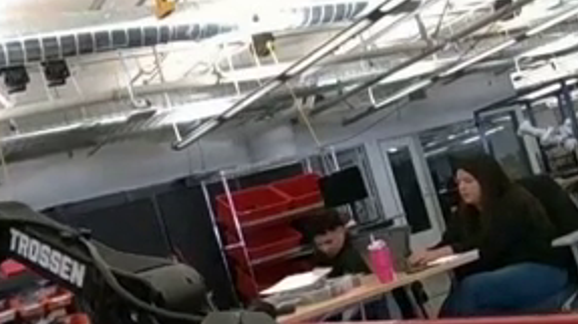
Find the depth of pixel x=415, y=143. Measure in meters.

approx. 5.402 meters

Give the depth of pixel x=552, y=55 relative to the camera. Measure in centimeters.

approx. 551.8 centimeters

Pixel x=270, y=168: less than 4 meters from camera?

no

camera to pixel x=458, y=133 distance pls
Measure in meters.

approx. 5.462 meters

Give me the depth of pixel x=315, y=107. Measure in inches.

approx. 210.5 inches

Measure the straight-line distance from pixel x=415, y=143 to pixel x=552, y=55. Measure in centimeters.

approx. 121.7 centimeters

